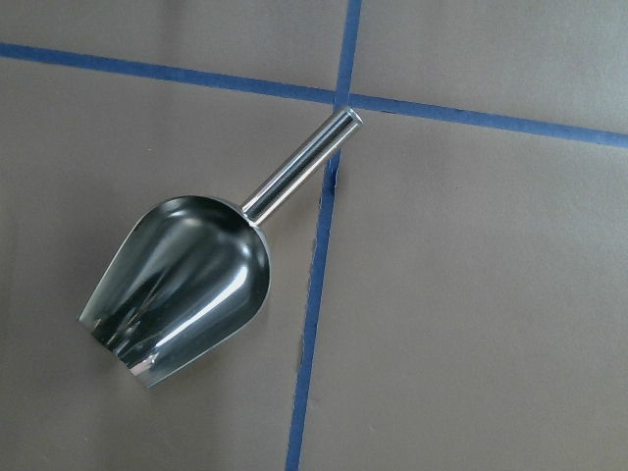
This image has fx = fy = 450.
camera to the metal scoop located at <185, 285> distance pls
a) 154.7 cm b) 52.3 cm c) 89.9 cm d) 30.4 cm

d

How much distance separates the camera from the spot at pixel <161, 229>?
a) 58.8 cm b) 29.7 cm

b

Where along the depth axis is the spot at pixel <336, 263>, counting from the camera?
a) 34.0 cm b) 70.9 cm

a

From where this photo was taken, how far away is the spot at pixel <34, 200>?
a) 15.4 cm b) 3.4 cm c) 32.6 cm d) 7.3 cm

c

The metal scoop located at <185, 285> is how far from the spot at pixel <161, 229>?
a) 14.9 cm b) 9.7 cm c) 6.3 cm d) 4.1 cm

d

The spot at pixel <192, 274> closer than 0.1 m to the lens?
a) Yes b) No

b

